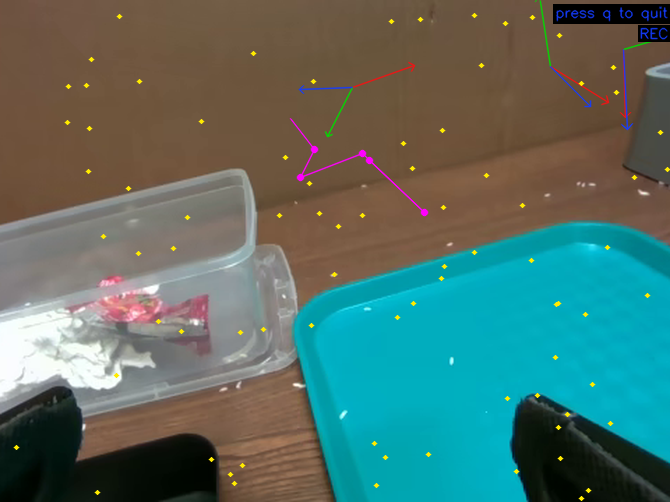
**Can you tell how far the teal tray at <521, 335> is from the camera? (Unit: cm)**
about 33.4 centimetres

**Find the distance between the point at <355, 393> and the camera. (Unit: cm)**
about 31.1 centimetres

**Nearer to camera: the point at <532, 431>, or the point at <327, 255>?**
the point at <532, 431>

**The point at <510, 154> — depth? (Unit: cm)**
about 62.1 centimetres

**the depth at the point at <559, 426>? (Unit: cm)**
about 8.3 centimetres

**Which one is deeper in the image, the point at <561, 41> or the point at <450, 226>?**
the point at <561, 41>

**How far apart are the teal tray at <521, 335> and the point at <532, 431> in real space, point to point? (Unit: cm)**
about 26.1 centimetres

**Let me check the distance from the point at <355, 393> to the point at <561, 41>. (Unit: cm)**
about 52.0 centimetres

